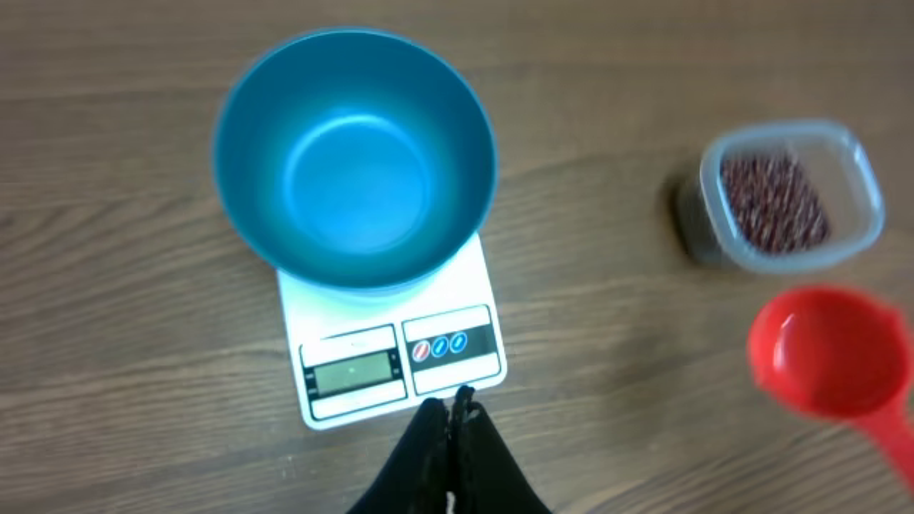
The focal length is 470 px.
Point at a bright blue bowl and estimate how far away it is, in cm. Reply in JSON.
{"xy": [357, 176], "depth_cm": 33.9}
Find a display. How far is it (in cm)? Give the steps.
Location: (344, 376)
Opposite edges: (316, 382), (391, 364)
Span in the image = √((391 − 316)² + (382 − 364)²) = 77 px
Actual span ≈ 5.3 cm
Distance = focal length × actual span / span in the image = 470 × 5.3 / 77 = 32.4 cm
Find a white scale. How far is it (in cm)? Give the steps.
Location: (389, 347)
Opposite edges: (291, 352), (495, 313)
Span in the image = √((495 − 291)² + (352 − 313)²) = 208 px
Actual span ≈ 15.1 cm
Distance = focal length × actual span / span in the image = 470 × 15.1 / 208 = 34.1 cm
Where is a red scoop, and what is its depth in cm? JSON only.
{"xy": [830, 349], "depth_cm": 23.1}
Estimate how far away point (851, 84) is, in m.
0.52
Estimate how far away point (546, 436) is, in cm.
36.6
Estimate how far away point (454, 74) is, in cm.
29.7
